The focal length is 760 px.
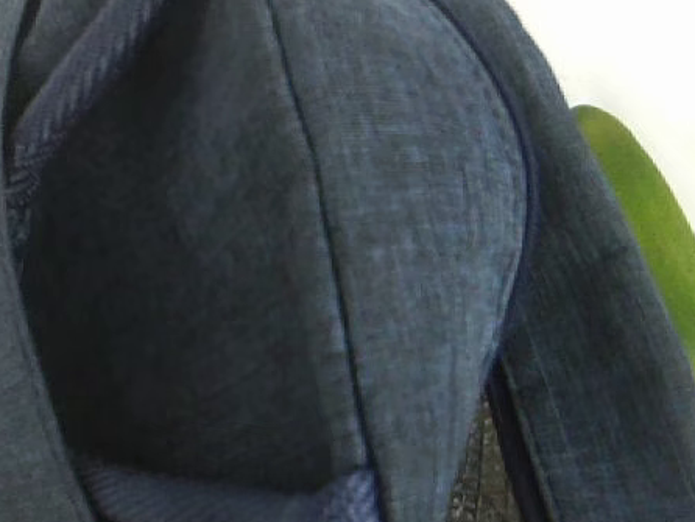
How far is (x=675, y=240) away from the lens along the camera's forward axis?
354 millimetres

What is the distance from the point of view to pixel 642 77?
49.6 cm

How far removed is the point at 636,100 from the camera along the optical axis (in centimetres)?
48.5

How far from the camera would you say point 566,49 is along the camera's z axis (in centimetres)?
47.5

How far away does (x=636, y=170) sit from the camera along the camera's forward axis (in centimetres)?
36.5

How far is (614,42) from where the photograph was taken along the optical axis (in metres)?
0.497

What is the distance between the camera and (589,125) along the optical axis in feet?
1.237

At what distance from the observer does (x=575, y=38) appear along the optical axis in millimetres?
482
